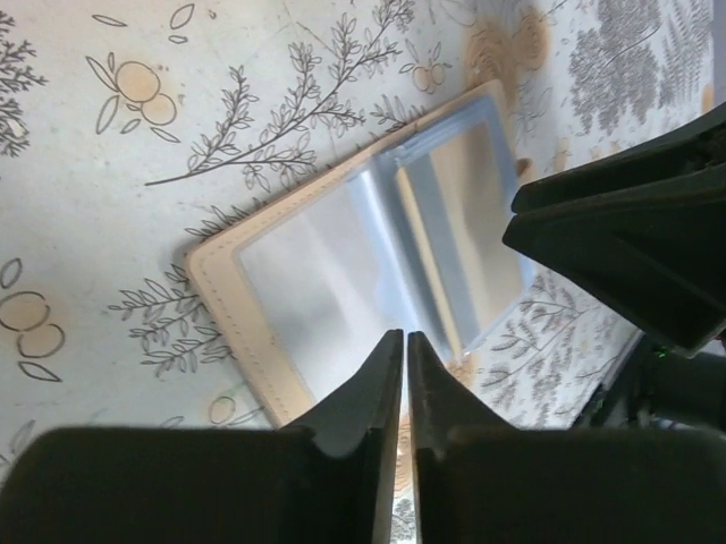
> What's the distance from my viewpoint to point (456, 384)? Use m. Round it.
Approximately 0.10 meters.
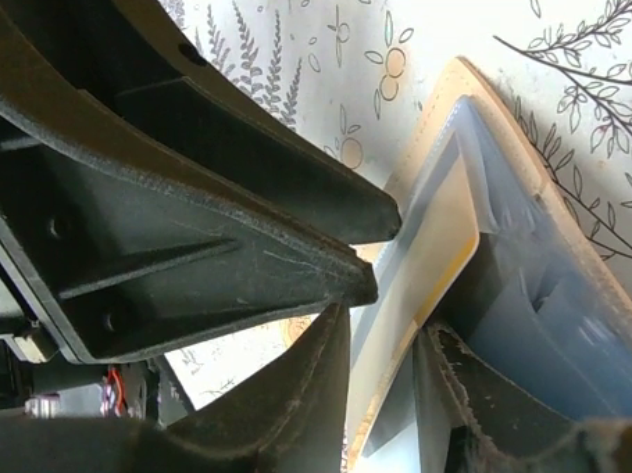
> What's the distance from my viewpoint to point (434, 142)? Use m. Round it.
Approximately 0.17 meters.
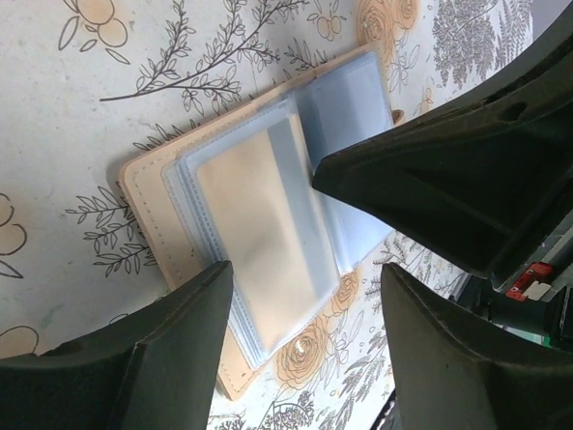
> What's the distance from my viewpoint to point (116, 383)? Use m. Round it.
Approximately 0.06 meters.
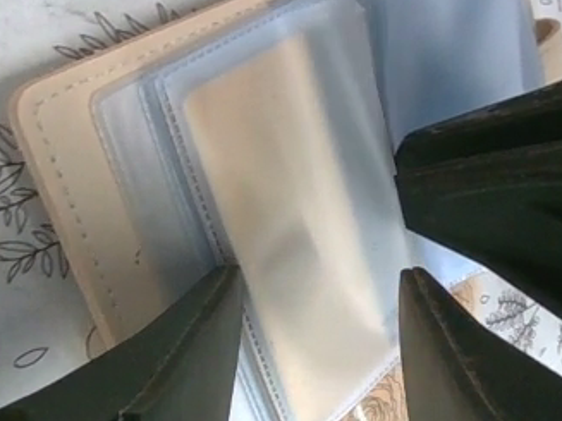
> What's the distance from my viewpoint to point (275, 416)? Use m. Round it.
Approximately 0.17 meters.
